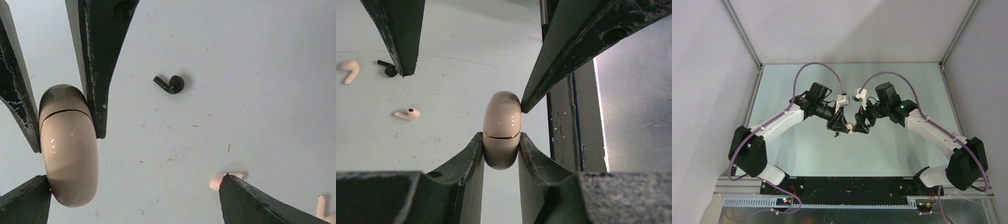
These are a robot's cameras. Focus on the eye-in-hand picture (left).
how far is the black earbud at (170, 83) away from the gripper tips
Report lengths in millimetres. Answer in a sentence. The separation between the fingertips and the black earbud at (170, 83) measures 182 mm.
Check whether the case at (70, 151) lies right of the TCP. No.
